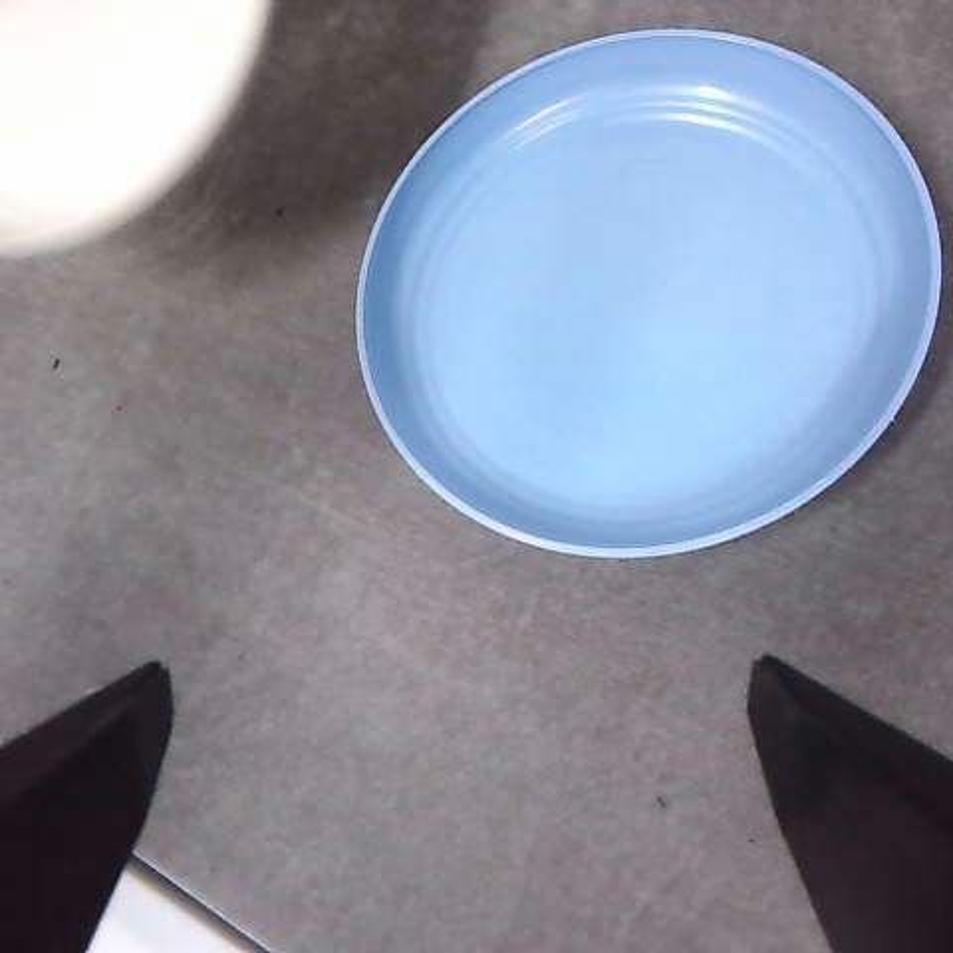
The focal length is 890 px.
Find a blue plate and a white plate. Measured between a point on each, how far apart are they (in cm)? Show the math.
Blue plate: at (652, 290), depth ≈ 33.5 cm
White plate: at (28, 110), depth ≈ 35.4 cm
Offset in the image plane ≈ 25.3 cm
Depth offset = 35.4 - 33.5 = 1.9 cm
Distance = sqrt(offset in the image plane^2 + depth offset^2) = sqrt(25.3^2 + 1.9^2) = 25.4 cm
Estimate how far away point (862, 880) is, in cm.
9.5
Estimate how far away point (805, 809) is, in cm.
10.6
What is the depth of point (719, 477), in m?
0.306
